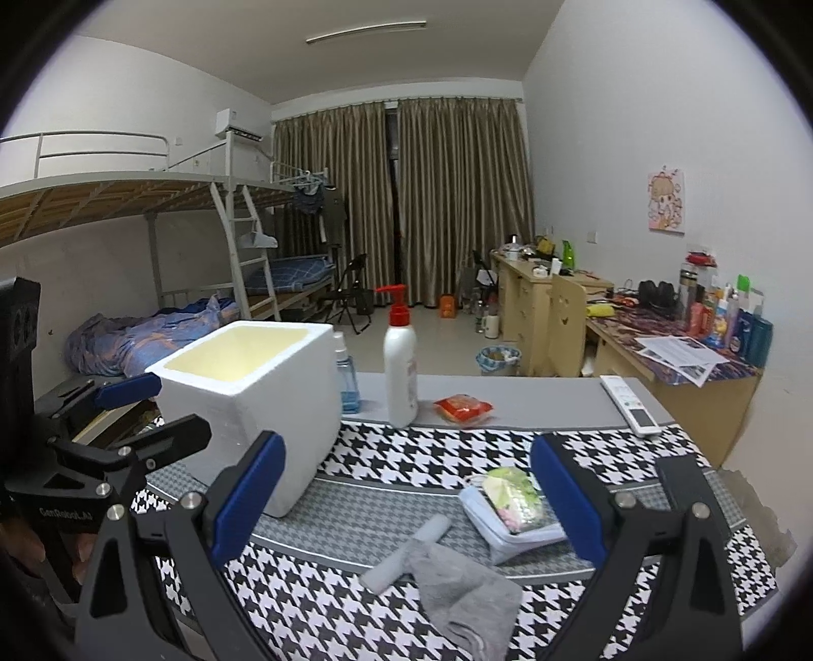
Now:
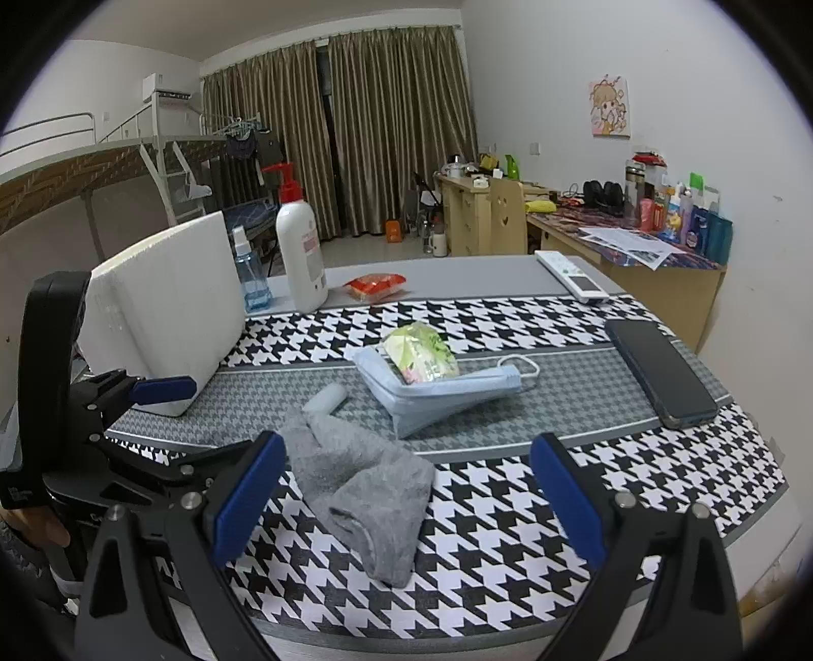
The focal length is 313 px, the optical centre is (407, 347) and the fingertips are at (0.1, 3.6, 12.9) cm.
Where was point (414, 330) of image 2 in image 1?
[511, 475]
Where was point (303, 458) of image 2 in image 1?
[430, 586]
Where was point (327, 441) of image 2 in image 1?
[446, 571]
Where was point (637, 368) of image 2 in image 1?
[675, 505]
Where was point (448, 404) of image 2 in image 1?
[538, 545]
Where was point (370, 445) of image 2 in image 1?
[476, 573]
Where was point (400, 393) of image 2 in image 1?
[508, 540]
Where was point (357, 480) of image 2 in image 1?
[467, 600]
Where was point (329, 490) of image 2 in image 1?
[445, 607]
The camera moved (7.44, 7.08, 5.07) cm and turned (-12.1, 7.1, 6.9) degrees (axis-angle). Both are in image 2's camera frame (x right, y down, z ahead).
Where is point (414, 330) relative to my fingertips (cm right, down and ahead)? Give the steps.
In image 1: (511, 475)
Lens distortion: too large to triangulate
Depth ≈ 27.2 cm
Right of the camera = (x - centre x) · depth / focal length = (414 - 407) · 27.2 / 313 = 0.6 cm
Down from the camera = (y - centre y) · depth / focal length = (330 - 347) · 27.2 / 313 = -1.5 cm
Offset = (right, down, depth) - fingertips = (0.6, -1.5, 27.2) - (0.1, 3.6, 12.9) = (0.5, -5.1, 14.3) cm
If I closed now, would that point be between the fingertips? no
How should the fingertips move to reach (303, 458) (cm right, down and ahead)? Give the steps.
In image 1: (430, 586)
Lens distortion: too large to triangulate
Depth ≈ 17.4 cm
Right of the camera ≈ -6.3 cm
Down from the camera ≈ 6.8 cm
Offset = (right, down, depth) - fingertips = (-6.3, 6.8, 17.4) - (0.1, 3.6, 12.9) = (-6.4, 3.2, 4.5) cm
If I closed now, would that point be between the fingertips? no
